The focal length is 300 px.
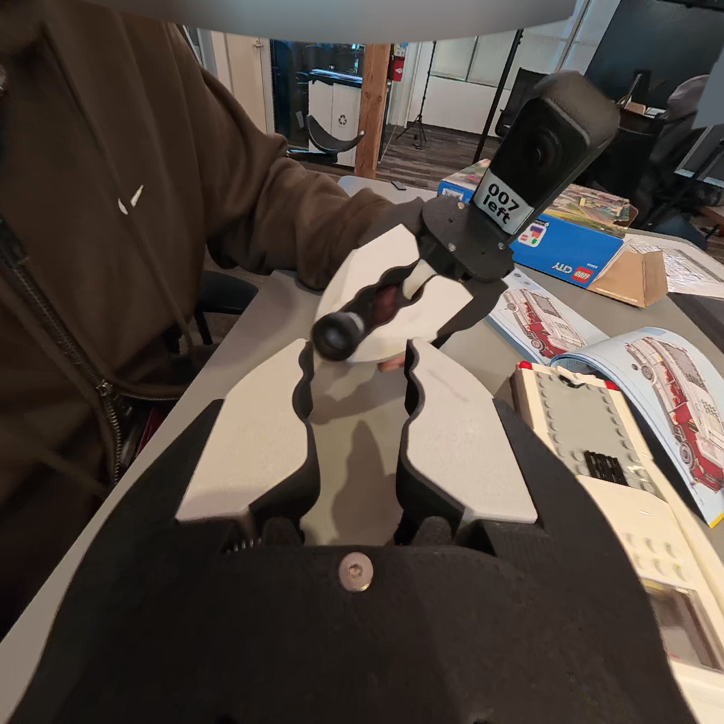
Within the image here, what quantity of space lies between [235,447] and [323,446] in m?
0.156

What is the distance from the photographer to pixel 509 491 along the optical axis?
66 millimetres

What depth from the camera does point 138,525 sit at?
6.0 centimetres

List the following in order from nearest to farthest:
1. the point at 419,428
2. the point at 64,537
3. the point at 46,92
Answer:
the point at 419,428 → the point at 46,92 → the point at 64,537

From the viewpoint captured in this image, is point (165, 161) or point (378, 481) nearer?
point (378, 481)

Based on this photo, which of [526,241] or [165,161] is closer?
[165,161]

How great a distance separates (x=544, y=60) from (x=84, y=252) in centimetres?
731.7

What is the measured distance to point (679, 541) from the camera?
13.0 centimetres

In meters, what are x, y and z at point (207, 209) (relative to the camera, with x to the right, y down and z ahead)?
(-0.152, -0.150, 0.299)

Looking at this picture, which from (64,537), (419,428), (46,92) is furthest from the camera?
(64,537)

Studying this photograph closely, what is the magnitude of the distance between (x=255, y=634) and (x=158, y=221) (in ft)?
0.928

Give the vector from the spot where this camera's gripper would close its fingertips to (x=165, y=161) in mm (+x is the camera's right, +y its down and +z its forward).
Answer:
(-154, -150, 95)

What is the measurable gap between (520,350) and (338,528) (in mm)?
259

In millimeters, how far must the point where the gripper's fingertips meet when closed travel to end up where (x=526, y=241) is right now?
426

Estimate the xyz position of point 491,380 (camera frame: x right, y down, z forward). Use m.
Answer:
(0.125, 0.018, 0.295)

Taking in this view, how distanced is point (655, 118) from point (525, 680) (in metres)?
2.450

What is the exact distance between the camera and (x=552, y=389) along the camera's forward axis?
19.2cm

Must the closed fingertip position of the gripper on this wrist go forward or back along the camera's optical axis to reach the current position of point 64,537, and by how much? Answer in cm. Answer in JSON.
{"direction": "forward", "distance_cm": 4.2}

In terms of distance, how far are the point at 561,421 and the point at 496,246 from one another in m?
0.122

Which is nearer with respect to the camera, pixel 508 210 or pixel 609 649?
pixel 609 649

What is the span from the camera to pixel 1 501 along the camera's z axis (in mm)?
149

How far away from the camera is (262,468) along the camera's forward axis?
0.234ft

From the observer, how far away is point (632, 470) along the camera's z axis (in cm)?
15.8

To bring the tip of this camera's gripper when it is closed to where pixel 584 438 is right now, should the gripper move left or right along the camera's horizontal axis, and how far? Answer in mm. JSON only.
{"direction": "right", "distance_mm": 124}

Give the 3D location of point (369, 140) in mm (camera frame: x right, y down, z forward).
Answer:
(62, -1875, 2567)

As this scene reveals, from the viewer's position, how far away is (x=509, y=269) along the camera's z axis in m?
0.208

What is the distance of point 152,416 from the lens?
0.852 feet
